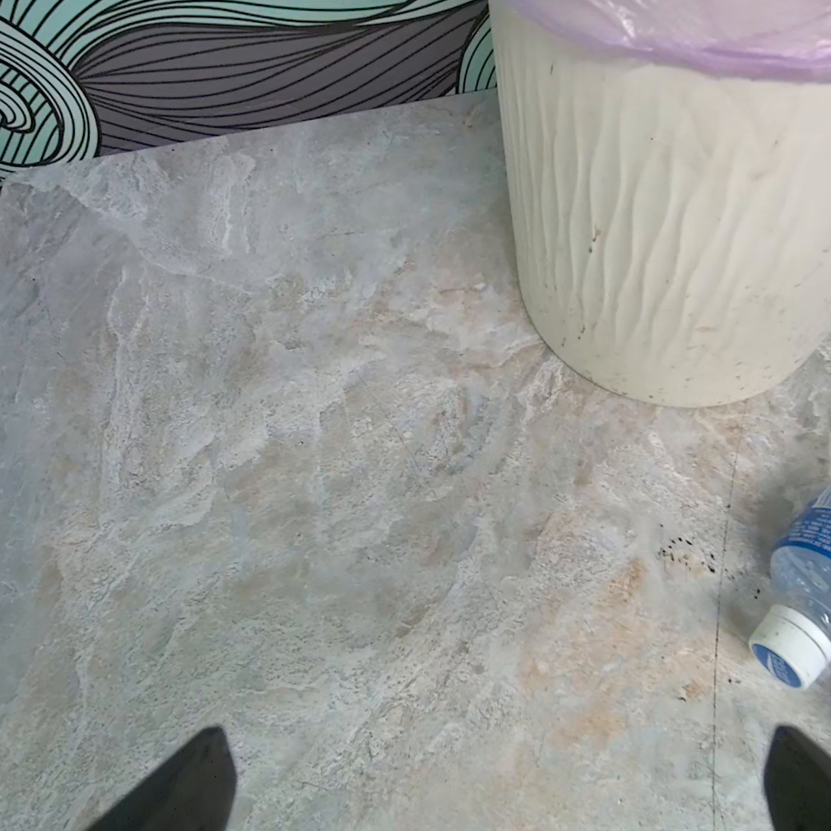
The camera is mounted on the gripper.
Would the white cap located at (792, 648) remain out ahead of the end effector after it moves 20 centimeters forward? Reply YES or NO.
NO

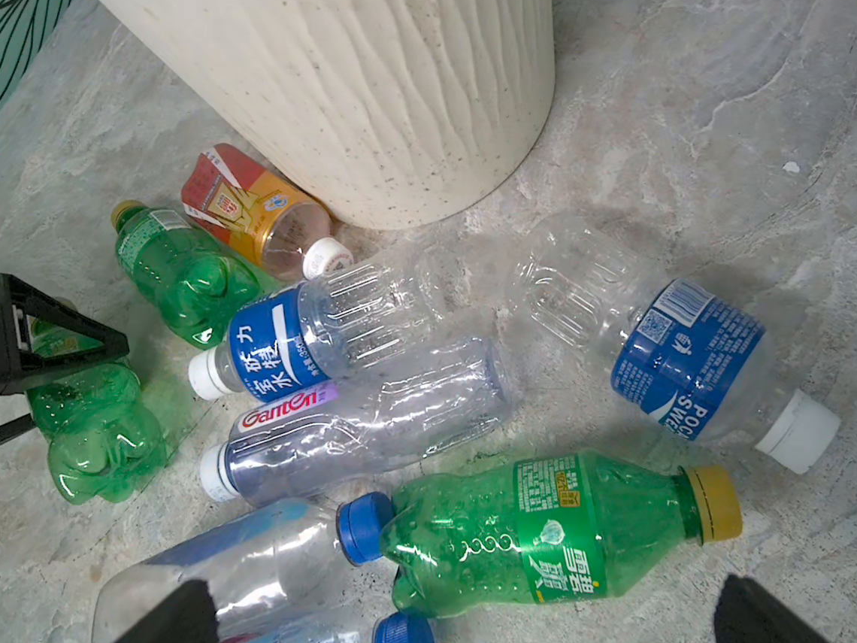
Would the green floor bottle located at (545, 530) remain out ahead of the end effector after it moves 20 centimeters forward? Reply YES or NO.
NO

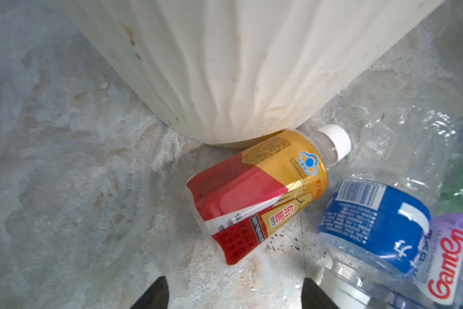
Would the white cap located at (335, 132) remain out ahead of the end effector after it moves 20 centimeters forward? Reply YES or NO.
NO

